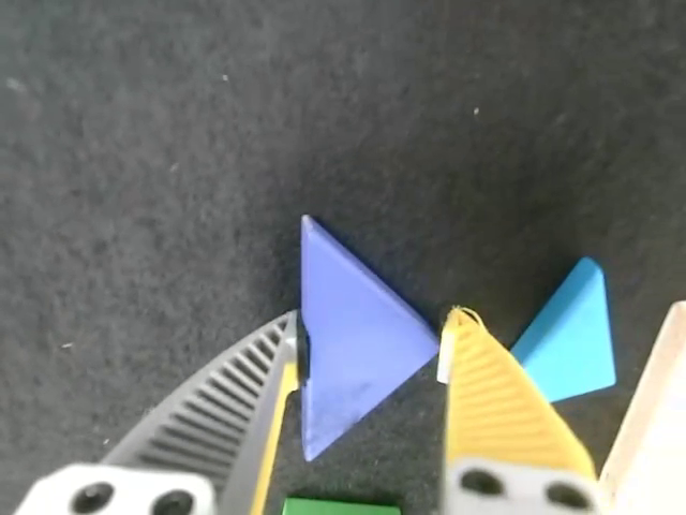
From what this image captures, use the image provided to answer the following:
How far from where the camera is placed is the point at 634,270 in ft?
0.347

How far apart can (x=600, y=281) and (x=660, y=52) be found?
4.6 centimetres

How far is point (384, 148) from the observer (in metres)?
0.093

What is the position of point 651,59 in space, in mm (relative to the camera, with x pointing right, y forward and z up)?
(56, 86, 34)

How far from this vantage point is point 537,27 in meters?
0.083

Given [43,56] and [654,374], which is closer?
[43,56]

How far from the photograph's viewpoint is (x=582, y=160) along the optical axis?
0.309 feet

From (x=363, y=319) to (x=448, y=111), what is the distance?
4.6 cm

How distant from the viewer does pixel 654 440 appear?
126 millimetres

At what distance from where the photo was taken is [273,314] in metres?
0.108

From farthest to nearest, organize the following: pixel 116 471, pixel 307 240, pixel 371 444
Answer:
1. pixel 371 444
2. pixel 307 240
3. pixel 116 471

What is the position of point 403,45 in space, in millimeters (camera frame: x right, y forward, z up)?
(12, 84, 35)

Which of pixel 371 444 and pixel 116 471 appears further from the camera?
pixel 371 444

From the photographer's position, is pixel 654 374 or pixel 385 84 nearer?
pixel 385 84

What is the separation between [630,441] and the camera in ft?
0.423

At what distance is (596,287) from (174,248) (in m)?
0.090

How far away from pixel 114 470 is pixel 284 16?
0.077 meters

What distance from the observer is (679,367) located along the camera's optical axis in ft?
0.378

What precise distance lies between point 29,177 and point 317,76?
0.058 meters

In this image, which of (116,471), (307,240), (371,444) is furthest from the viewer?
(371,444)

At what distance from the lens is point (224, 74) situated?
0.282 feet

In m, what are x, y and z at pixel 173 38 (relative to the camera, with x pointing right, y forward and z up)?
(-0.027, 0.083, 0.036)

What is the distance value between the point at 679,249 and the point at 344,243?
0.233 ft
